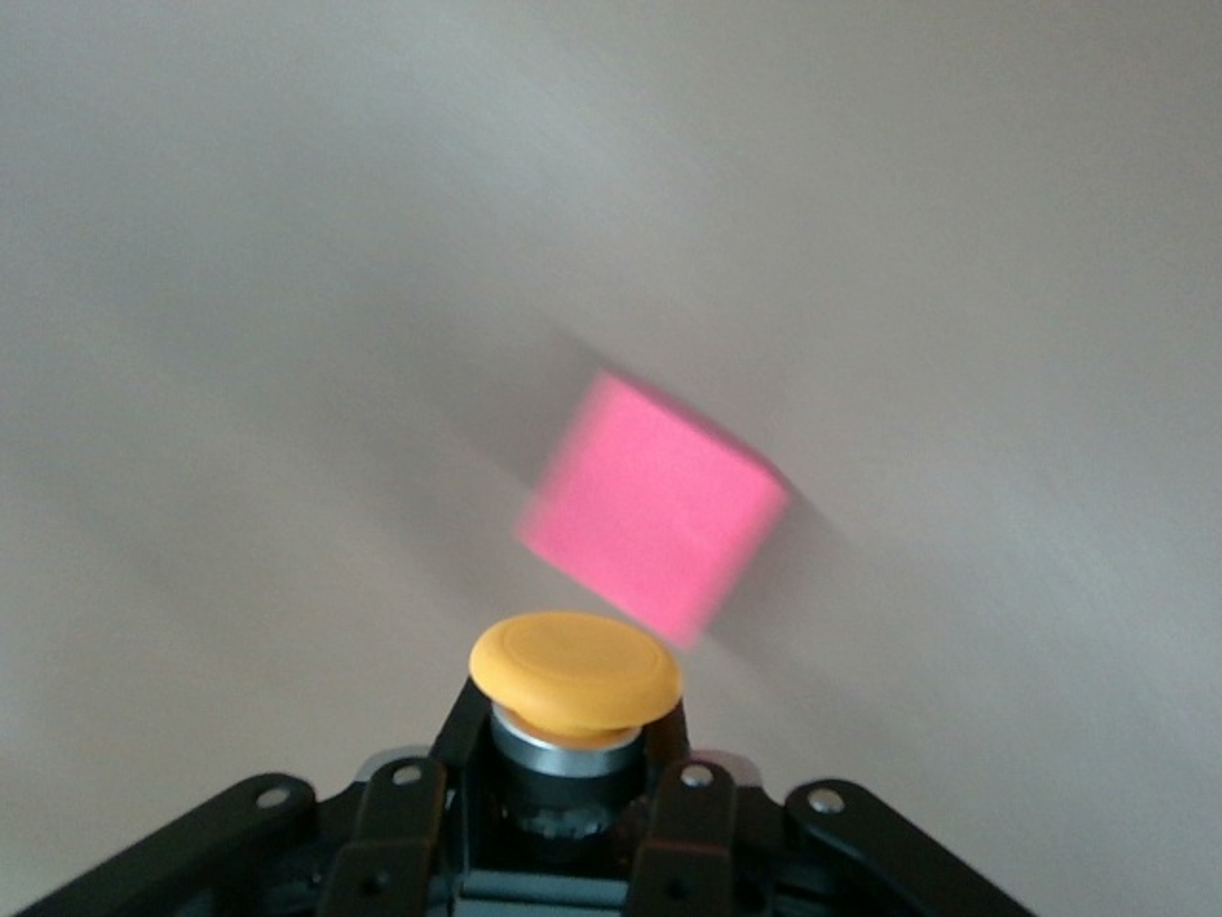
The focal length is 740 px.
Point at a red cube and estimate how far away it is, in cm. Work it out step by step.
Position in the image: (653, 505)
Endpoints: (596, 592), (702, 426)
Apparent size = sqrt((702 - 596)**2 + (592 - 426)**2) = 197 px
Physical size ~ 5.9 cm
Distance = focal length * physical size / apparent size = 740 * 5.9 / 197 = 22.2 cm
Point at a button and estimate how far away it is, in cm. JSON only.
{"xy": [575, 673], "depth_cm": 12.9}
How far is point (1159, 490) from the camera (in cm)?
25.0
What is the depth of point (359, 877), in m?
0.088
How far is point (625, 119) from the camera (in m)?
0.266
